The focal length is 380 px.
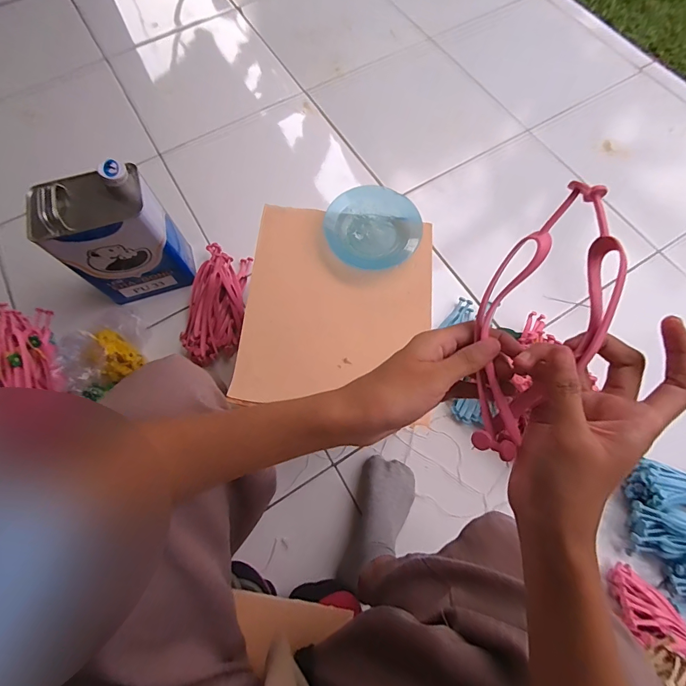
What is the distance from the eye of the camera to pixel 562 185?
0.835 meters

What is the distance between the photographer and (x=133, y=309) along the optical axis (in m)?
0.687

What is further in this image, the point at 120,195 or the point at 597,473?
the point at 120,195

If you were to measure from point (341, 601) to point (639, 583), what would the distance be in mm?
425

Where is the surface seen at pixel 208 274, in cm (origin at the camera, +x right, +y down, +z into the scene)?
(-25.1, -13.3, 69.2)

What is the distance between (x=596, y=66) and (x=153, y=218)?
3.620ft

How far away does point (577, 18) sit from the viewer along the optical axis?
97.0 cm

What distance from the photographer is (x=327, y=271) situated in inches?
19.97

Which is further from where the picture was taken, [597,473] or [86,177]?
[86,177]

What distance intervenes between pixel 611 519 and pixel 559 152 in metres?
0.752

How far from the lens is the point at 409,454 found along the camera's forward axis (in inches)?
27.31

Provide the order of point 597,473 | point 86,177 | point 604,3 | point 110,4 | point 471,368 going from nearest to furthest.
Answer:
point 597,473 < point 471,368 < point 86,177 < point 110,4 < point 604,3

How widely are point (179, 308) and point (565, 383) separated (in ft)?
2.305

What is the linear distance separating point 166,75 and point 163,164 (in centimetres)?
86.0

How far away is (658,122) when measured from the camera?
0.885 m

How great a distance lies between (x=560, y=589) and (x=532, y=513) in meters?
0.038

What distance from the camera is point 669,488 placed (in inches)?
23.92

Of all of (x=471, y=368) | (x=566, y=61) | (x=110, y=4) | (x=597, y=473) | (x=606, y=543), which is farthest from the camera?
(x=110, y=4)

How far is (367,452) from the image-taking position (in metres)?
0.669

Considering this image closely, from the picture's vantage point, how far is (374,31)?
0.967 m

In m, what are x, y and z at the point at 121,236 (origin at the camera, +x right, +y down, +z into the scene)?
(-0.337, -0.166, 0.553)

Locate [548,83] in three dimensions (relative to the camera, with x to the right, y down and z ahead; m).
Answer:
(0.510, -0.650, 0.904)

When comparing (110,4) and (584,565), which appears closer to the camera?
(584,565)
